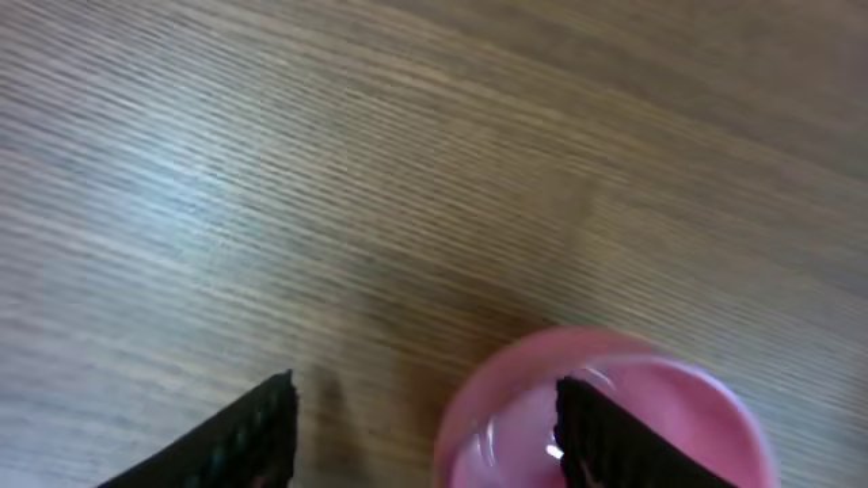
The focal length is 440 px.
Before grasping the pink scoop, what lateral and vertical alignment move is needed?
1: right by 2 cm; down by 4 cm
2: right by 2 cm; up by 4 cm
1: right by 2 cm; down by 4 cm
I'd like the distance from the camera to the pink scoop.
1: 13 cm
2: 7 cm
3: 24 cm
1: 13 cm
